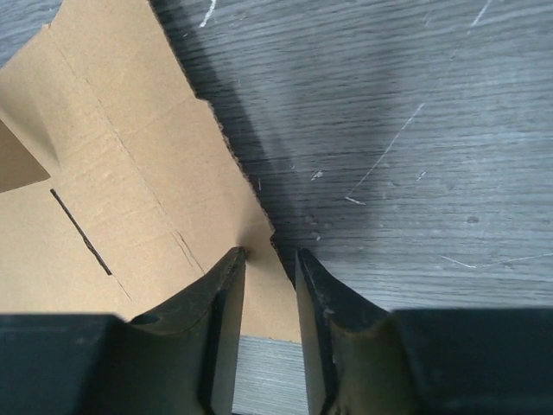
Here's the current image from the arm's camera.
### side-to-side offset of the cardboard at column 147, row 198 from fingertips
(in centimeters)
left: 6.0

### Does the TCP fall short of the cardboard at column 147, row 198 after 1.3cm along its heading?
yes

